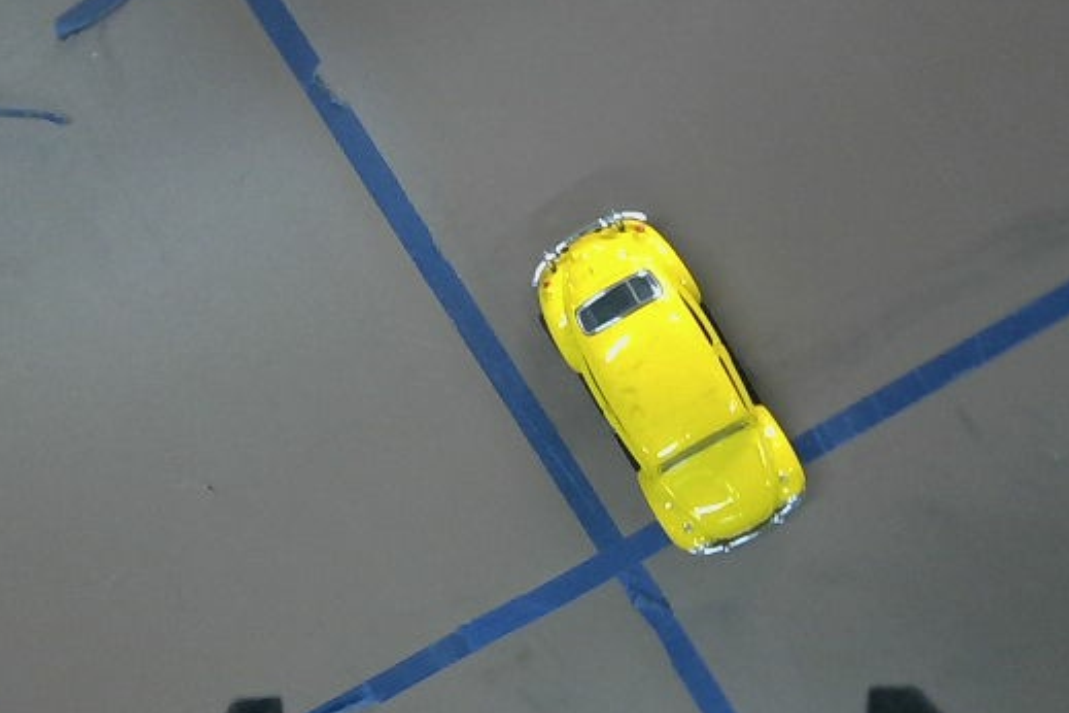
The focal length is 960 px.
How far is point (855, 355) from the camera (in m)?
0.31
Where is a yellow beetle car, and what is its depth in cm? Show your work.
Location: (625, 316)
Edges: (576, 231), (756, 534)
Size in the image = √((756 - 576)² + (534 - 231)²) = 352 px
True size ≈ 11.0 cm
Distance = focal length × true size / size in the image = 960 × 11.0 / 352 = 30.0 cm
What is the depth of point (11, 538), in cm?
34.8
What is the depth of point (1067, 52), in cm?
29.0
